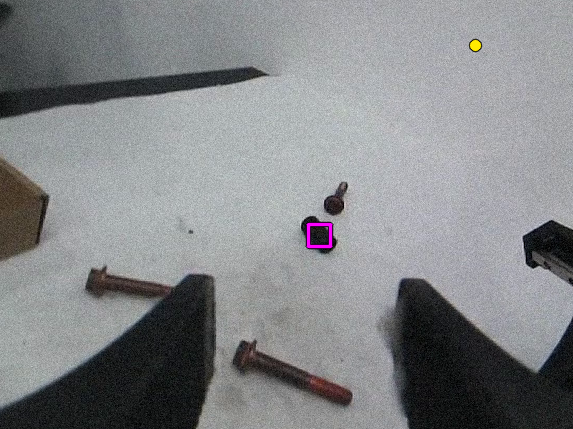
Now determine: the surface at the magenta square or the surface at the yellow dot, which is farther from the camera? the surface at the yellow dot
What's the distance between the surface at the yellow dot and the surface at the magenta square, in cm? 38.2 centimeters
